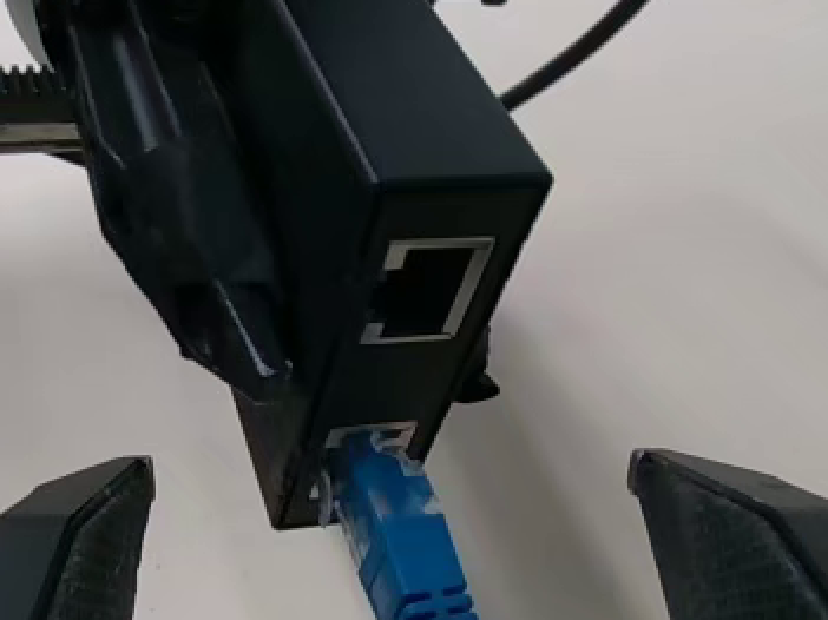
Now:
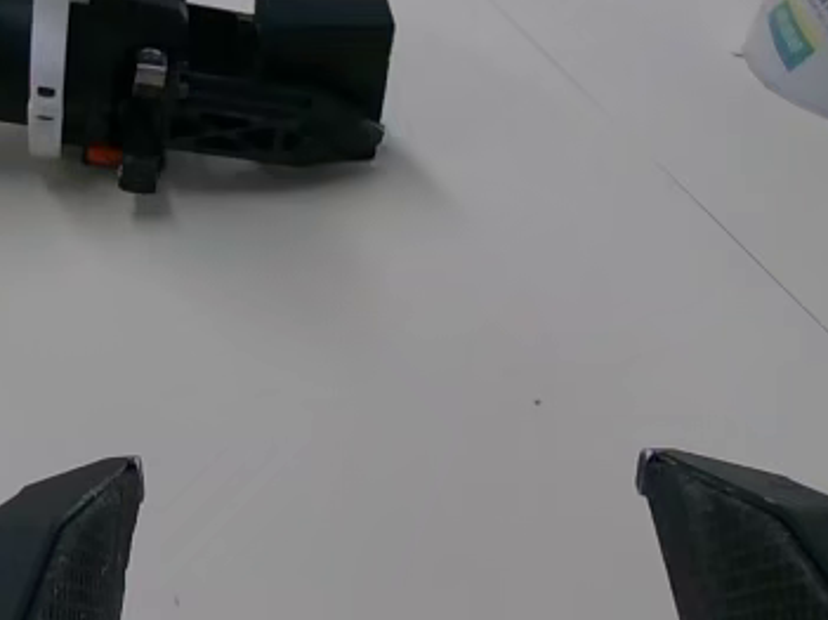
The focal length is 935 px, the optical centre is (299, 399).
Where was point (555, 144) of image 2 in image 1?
out of view
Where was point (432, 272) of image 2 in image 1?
[807, 210]
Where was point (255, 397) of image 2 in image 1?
[640, 359]
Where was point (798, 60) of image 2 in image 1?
out of view
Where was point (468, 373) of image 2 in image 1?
out of view
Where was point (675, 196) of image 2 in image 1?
out of view
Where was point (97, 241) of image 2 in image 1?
hidden
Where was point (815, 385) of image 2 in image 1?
out of view
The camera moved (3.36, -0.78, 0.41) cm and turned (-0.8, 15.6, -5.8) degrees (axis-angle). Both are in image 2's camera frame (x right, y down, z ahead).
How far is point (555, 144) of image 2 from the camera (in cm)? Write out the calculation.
In image 1: out of view, so can't triangulate
Estimated depth ~ 35.7 cm
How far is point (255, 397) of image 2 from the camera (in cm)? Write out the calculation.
In image 1: (640, 359)
Lens distortion: small
Corrected for the turn = (640, 359) rotated by (0.8, -15.6, 5.8) degrees = (375, 369)
Parallax in x = 375 - 255 = 120 px
Pixels from centre = 375 - 299 = 76 px
Depth = (focal length * move right - pixels from centre * move ahead) / parallax = (935 * 3.36 - 76 * 0.41) / 120 = (3141.6 - 31.16) / 120 = 3110.44 / 120 = 25.9 cm
